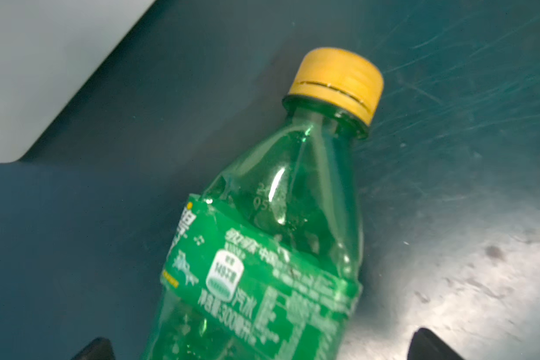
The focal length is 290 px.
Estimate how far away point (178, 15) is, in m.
0.13
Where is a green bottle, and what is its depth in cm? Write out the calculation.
Pixel: (266, 253)
Endpoints: (181, 216), (358, 273)
Size in the image = sqrt((358 - 181)**2 + (273 - 216)**2) = 186 px
Actual size ~ 6.2 cm
Depth = focal length * actual size / size in the image = 290 * 6.2 / 186 = 9.7 cm
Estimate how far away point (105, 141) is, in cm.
13.9
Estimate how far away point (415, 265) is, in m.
0.12
